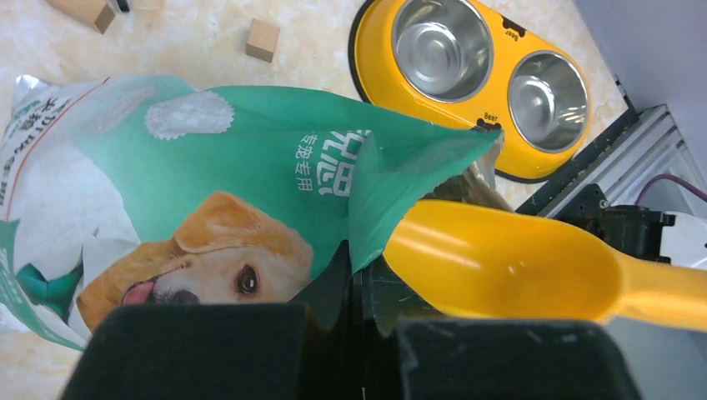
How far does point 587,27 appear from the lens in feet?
1.88

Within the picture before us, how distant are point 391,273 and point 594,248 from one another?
0.392 ft

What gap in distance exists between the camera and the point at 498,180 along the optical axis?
1.682 ft

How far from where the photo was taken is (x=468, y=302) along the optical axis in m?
0.19

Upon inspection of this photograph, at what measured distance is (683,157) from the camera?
2.049 feet

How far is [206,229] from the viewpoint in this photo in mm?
165

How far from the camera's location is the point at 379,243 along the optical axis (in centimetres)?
11.7

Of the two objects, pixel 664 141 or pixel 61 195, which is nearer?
pixel 61 195

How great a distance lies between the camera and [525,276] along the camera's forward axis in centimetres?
18.7

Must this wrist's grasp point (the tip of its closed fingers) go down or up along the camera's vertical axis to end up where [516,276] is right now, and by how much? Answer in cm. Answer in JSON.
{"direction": "down", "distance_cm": 2.1}

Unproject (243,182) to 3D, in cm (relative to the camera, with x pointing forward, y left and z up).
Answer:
(16.8, 5.4, 0.8)

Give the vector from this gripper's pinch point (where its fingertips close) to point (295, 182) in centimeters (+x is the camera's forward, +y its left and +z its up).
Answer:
(1.5, 2.9, 2.7)

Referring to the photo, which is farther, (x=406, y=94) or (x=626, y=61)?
(x=626, y=61)

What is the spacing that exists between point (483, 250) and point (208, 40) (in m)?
0.37

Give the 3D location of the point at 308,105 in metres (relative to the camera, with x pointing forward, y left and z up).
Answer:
(0.186, 0.026, 0.049)

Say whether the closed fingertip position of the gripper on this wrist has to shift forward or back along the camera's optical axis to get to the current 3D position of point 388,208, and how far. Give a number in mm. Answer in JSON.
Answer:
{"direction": "back", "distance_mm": 24}

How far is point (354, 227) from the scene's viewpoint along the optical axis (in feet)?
0.43

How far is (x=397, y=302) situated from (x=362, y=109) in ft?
0.39

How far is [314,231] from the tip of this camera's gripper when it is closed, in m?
0.03

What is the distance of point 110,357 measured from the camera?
3.1 centimetres

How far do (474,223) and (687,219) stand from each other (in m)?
0.34

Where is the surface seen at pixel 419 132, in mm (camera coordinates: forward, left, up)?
(170, -28, 32)

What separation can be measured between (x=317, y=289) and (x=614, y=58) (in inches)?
27.94

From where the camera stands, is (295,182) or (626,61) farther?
(626,61)

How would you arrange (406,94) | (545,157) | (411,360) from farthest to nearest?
1. (545,157)
2. (406,94)
3. (411,360)

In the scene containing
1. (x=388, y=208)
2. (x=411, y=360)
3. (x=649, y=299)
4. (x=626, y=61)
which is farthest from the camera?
(x=626, y=61)
